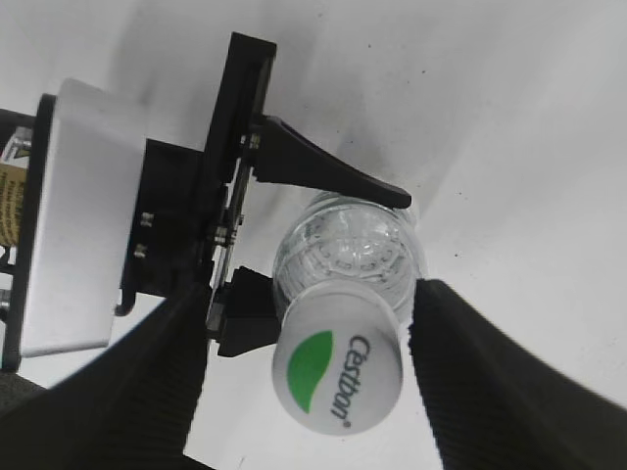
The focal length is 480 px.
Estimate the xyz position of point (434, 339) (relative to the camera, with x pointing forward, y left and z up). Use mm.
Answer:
(103, -25, -26)

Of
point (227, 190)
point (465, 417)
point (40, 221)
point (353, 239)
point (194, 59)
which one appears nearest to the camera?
point (465, 417)

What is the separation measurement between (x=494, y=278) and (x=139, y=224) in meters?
0.20

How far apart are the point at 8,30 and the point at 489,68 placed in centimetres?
28.1

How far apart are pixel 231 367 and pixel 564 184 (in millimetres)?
230

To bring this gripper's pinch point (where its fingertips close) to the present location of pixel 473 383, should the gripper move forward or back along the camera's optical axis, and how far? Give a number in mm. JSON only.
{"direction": "back", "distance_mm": 38}

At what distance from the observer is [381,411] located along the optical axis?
0.11 meters

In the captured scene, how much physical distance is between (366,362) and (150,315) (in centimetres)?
4.8

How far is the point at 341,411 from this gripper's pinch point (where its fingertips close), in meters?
0.02

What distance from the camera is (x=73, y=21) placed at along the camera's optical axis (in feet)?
0.93

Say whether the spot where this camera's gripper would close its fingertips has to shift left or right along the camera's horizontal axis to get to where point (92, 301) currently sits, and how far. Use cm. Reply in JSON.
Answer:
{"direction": "left", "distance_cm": 5.6}

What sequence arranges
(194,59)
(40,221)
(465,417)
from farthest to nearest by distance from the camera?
(194,59) > (40,221) > (465,417)

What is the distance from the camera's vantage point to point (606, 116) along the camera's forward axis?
25.3cm

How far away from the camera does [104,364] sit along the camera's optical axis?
0.268 ft

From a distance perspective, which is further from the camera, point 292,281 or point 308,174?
point 308,174

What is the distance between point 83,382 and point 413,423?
0.27 m

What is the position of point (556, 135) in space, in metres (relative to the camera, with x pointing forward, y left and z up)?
(0.259, -0.129, 0.044)

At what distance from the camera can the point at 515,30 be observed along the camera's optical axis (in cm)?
25.1

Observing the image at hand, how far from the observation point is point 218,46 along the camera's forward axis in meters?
0.28

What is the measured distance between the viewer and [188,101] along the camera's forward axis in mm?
284

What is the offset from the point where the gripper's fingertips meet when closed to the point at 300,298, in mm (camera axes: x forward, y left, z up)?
(4, 3, 4)

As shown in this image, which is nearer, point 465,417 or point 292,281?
point 465,417

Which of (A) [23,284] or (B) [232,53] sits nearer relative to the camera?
(A) [23,284]

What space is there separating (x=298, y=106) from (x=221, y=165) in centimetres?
10.1

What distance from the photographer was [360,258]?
6.29 inches

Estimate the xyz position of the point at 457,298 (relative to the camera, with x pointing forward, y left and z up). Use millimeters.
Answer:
(107, -31, -18)

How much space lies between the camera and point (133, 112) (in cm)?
12.4
